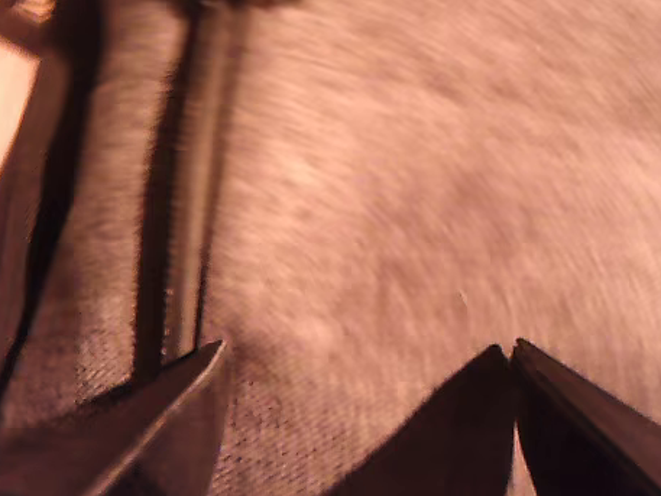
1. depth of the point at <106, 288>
~4.9 in
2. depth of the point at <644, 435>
~3.6 in
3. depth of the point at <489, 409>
~5.3 in
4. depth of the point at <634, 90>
~6.6 in
